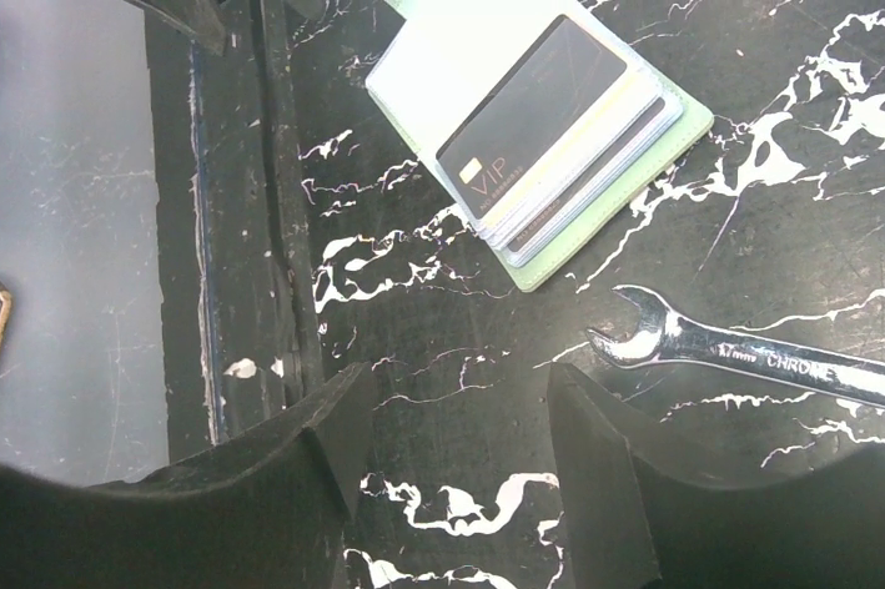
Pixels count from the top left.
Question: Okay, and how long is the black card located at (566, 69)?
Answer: 0.08 metres

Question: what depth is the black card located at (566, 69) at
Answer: 0.23 metres

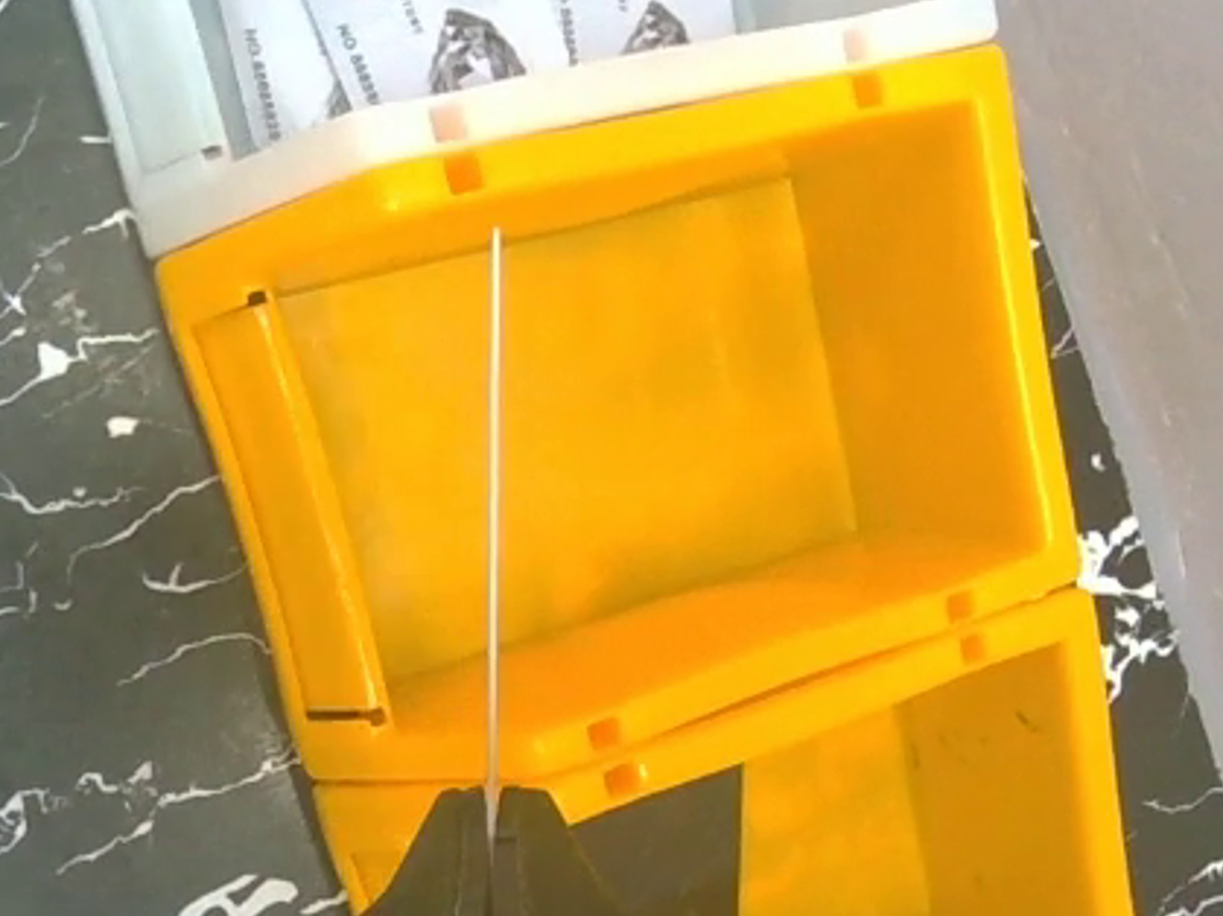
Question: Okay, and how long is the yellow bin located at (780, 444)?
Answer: 0.18 metres

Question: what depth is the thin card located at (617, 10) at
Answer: 0.31 metres

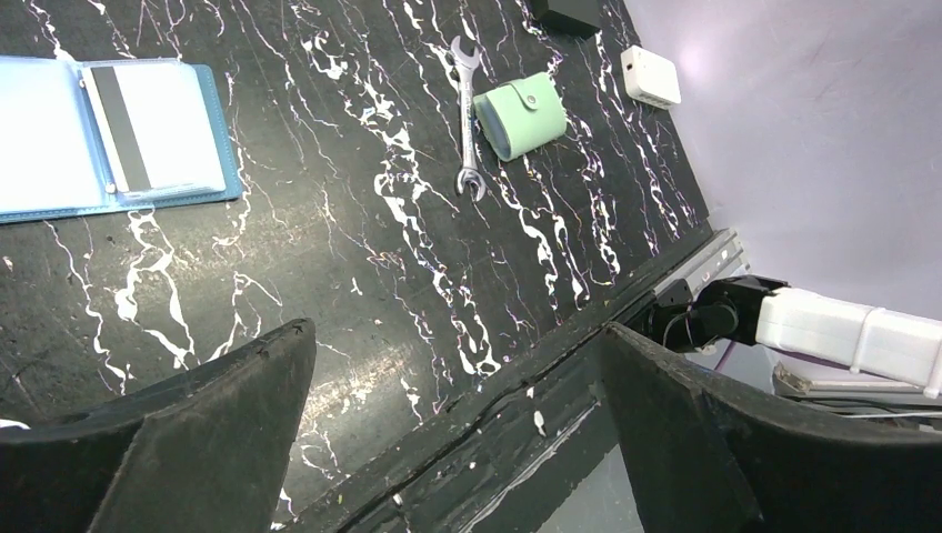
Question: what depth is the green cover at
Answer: 0.51 metres

